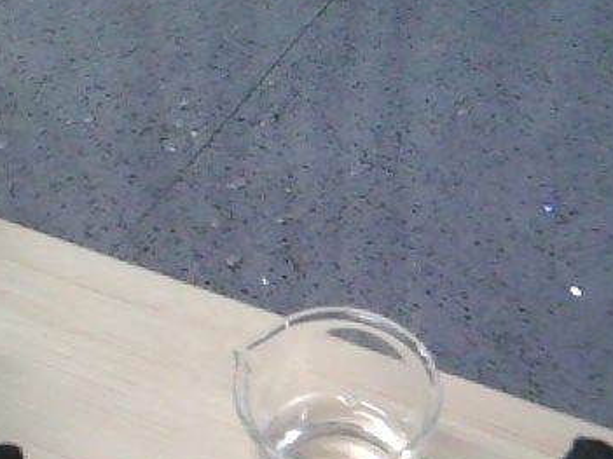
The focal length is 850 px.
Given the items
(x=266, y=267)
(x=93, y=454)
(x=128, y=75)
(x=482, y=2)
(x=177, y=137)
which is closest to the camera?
(x=93, y=454)

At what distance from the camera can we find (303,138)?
1.313 feet

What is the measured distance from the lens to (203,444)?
255 mm

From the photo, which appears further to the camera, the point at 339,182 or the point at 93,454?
the point at 339,182

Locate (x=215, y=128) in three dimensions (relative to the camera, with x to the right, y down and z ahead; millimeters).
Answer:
(-43, -48, 406)

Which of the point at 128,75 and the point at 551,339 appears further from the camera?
the point at 128,75

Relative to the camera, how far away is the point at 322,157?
0.39 meters

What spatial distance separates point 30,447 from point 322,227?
0.15m

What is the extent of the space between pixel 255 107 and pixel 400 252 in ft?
0.39

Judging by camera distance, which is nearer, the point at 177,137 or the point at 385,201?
the point at 385,201

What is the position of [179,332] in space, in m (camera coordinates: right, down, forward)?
(-0.043, 0.035, 0.288)

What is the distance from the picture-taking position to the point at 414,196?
36.9 cm

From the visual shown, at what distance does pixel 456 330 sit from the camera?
31.2 centimetres

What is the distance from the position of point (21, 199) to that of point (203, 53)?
0.452 ft

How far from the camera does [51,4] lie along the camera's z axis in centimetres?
49.1

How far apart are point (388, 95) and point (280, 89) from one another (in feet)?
0.18

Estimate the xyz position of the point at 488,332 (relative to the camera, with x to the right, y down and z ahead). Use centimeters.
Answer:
(6.6, 3.8, 31.1)

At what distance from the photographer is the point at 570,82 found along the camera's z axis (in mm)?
435

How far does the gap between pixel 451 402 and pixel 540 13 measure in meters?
0.29

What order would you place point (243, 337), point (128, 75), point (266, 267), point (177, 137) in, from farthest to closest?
1. point (128, 75)
2. point (177, 137)
3. point (266, 267)
4. point (243, 337)

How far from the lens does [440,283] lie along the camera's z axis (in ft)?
1.08

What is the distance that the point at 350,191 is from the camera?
14.66 inches

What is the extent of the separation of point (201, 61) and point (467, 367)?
0.756 ft
